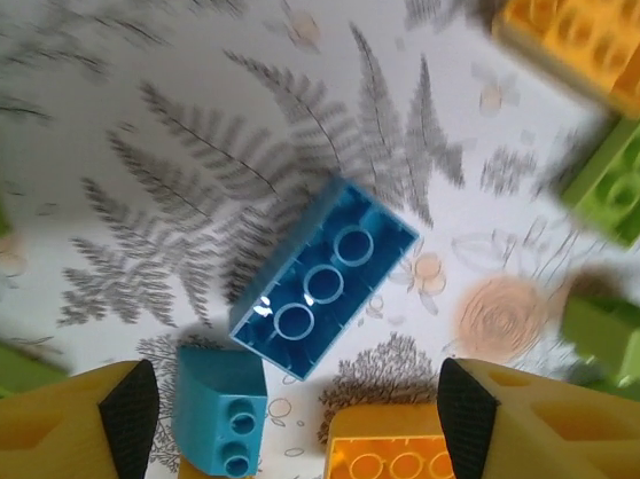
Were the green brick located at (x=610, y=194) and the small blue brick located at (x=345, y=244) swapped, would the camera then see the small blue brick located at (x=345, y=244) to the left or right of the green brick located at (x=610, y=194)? Right
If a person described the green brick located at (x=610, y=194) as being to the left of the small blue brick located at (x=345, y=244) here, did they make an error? Yes
